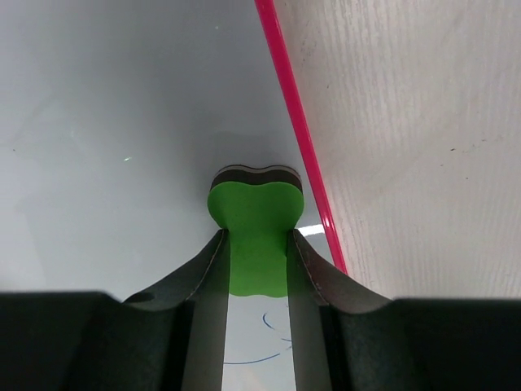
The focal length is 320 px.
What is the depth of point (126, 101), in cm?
13.0
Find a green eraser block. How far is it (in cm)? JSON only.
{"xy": [254, 203], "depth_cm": 13.2}
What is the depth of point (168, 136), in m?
0.138
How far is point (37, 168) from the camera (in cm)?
15.0
